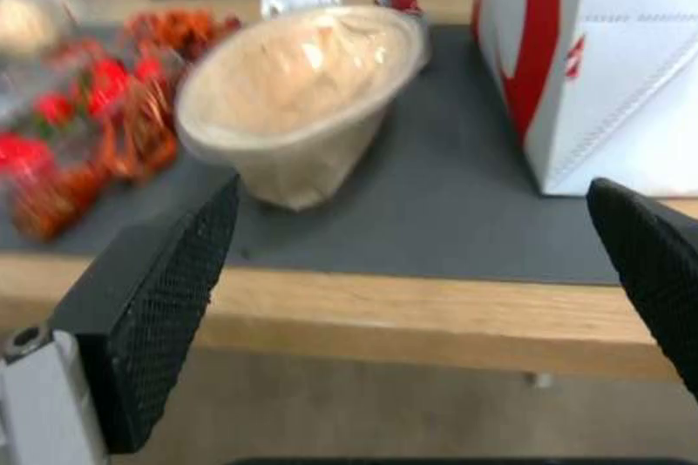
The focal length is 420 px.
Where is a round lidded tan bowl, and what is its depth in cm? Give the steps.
Location: (295, 92)
Edges: (230, 38), (374, 136)
Span in the image = √((374 - 230)² + (136 - 38)²) = 174 px
Real span ≈ 13.1 cm
Distance = focal length × real span / span in the image = 420 × 13.1 / 174 = 31.6 cm
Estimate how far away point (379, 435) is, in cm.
101.7
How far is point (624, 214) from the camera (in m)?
0.102
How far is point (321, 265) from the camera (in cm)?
25.7
